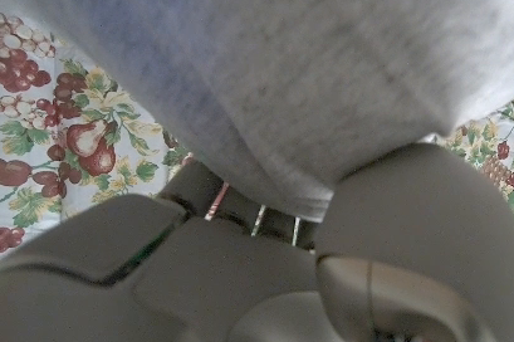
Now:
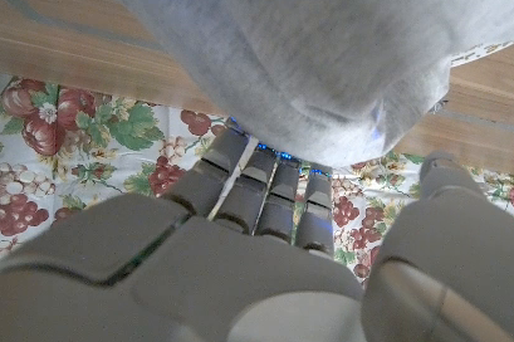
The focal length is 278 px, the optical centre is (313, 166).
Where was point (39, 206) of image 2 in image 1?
[40, 67]
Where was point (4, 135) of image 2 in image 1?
out of view
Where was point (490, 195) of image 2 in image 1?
[499, 113]
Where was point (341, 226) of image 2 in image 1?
hidden
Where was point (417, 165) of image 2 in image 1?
hidden
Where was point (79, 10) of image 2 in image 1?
out of view
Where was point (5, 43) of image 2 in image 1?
out of view
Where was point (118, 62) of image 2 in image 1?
out of view
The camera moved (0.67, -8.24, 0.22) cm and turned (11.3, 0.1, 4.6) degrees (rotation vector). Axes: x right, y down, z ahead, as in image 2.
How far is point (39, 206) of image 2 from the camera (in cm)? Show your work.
Same point in image 1: (40, 67)
Lens distortion: small, but non-square pixels can throw off triangulation
Estimated depth ≈ 46.1 cm
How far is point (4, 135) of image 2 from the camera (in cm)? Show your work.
Same point in image 1: out of view, so can't triangulate
Estimated depth ≈ 44.9 cm
